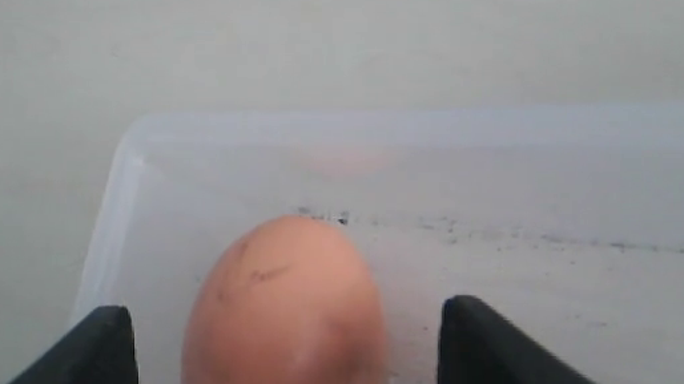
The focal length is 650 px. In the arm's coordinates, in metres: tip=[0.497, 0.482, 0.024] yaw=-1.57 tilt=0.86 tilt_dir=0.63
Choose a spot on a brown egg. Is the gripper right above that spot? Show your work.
Brown egg: at (281, 358)
Spot straight below the gripper: (289, 352)
Error right in the image ≈ -0.002 m
Error up in the image ≈ -0.001 m
Image right, in the arm's axes = (cos(yaw), sin(yaw)) = (cos(-1.57), sin(-1.57)) = (0.001, -1.000)
Image up, in the arm's axes = (-sin(yaw), cos(yaw)) = (1.000, 0.001)
Move = error right * image right + error up * image up = -0.002 * (0.001, -1.000) + (-0.001) * (1.000, 0.001) = (-0.001, 0.002) m
Goal = tip + move = (0.497, 0.482) + (-0.001, 0.002) = (0.496, 0.484) m
Distance to move = sqrt((-0.001)^2 + 0.002^2) = 0.002 m
Lined up (within 0.02 m)? 0.002 < 0.02, so yes
